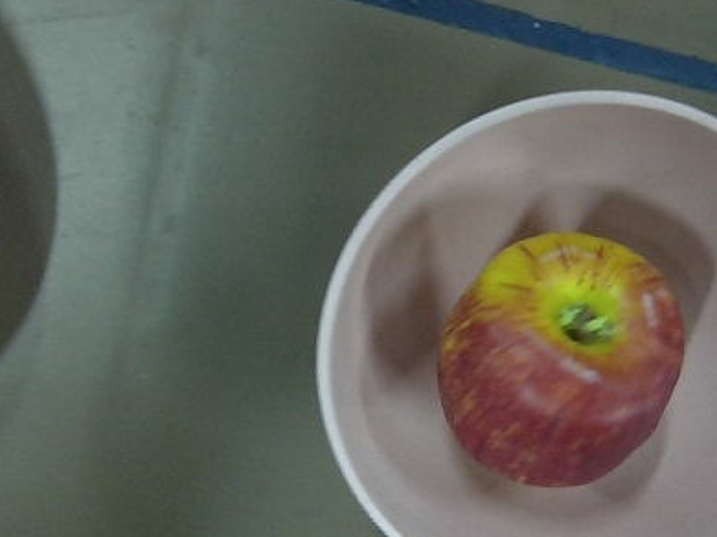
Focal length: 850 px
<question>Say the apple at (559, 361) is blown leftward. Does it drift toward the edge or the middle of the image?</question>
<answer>the middle</answer>
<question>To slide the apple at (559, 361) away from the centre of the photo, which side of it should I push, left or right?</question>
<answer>left</answer>
